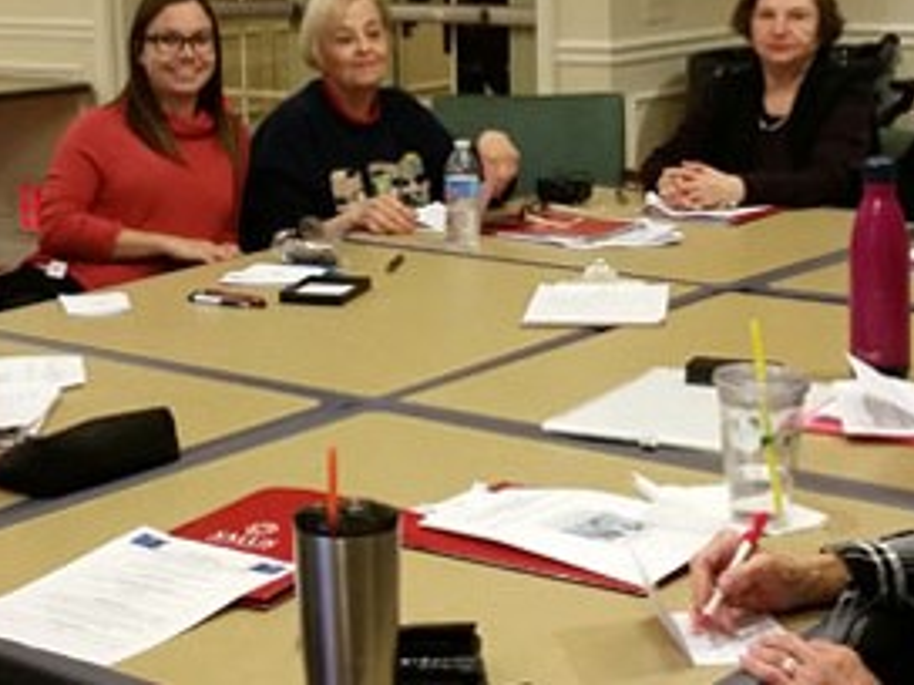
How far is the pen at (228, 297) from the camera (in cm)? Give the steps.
Edge pixels: (188, 294), (270, 302)
True size parallel to the image plane ≈ 12.6 cm
Size in pixels = sqrt((270 - 188)^2 + (302 - 294)^2) = 82 px
Focal length ≈ 2180 px
Distance = focal length * true size / size in pixels = 2180 * 12.6 / 82 = 335.0 cm
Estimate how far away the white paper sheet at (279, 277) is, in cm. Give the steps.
Edge pixels: (218, 282), (328, 270)
True size parallel to the image plane ≈ 17.6 cm
Size in pixels = sqrt((328 - 218)^2 + (282 - 270)^2) = 111 px
Distance = focal length * true size / size in pixels = 2180 * 17.6 / 111 = 345.7 cm
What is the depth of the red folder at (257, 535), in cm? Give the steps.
Edge pixels: (170, 531), (323, 494)
True size parallel to the image plane ≈ 14.9 cm
Size in pixels = sqrt((323 - 170)^2 + (531 - 494)^2) = 157 px
Distance = focal length * true size / size in pixels = 2180 * 14.9 / 157 = 206.9 cm
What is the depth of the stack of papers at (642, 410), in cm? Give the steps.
Edge pixels: (540, 422), (720, 437)
True size parallel to the image plane ≈ 20.5 cm
Size in pixels = sqrt((720 - 540)^2 + (437 - 422)^2) = 181 px
Distance = focal length * true size / size in pixels = 2180 * 20.5 / 181 = 246.9 cm
